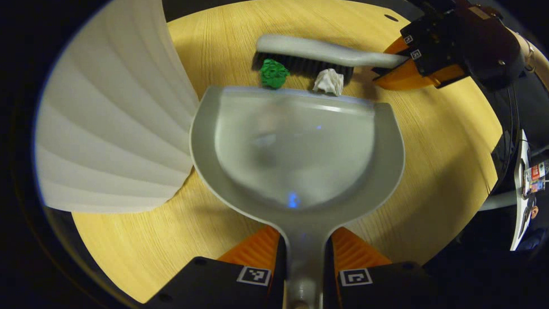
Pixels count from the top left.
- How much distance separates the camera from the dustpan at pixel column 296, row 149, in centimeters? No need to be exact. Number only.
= 16
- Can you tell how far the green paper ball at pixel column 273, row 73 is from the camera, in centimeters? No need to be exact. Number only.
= 16
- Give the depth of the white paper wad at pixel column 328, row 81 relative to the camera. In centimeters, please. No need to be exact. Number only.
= 15
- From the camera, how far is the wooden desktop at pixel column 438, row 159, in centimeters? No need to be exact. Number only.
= 16
